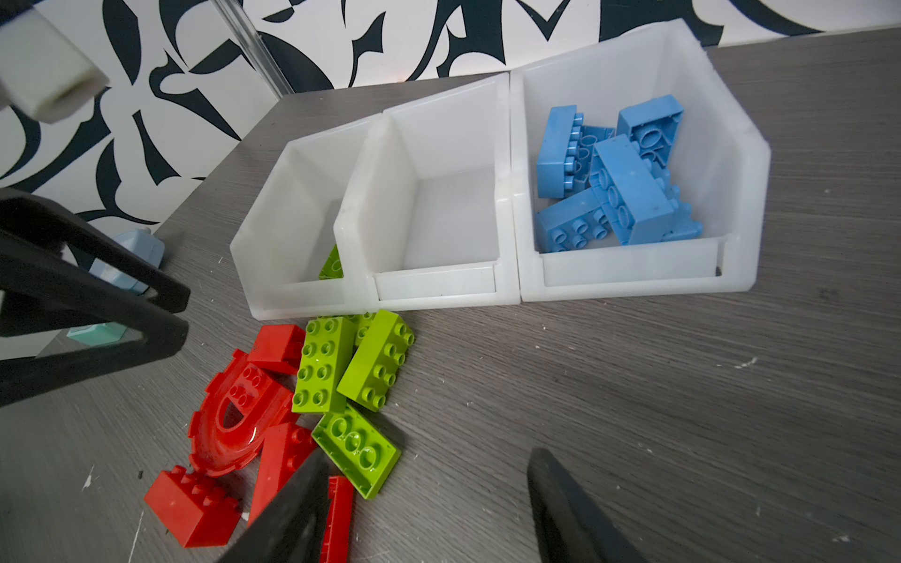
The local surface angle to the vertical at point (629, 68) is 0°.
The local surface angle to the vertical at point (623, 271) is 49°.
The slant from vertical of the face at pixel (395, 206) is 0°.
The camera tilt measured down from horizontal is 52°.
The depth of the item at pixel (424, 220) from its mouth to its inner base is 3.0 inches.
